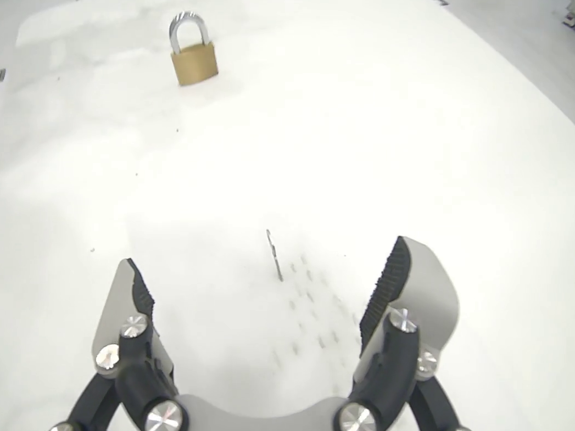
What is the direct line distance between the padlock located at (193, 59) and the thin key located at (274, 253)? Use centimeters.
approx. 22.2 centimetres
What's the padlock located at (193, 59)'s width? Use centimeters.
approx. 4.3 centimetres
Let me know the depth of the padlock located at (193, 59). Use centimeters.
approx. 26.4 centimetres
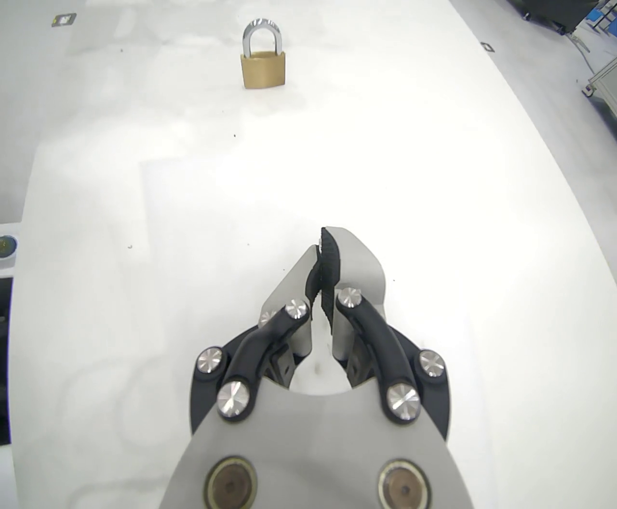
Let me know the depth of the padlock located at (262, 66). Use centimeters.
approx. 23.2 centimetres
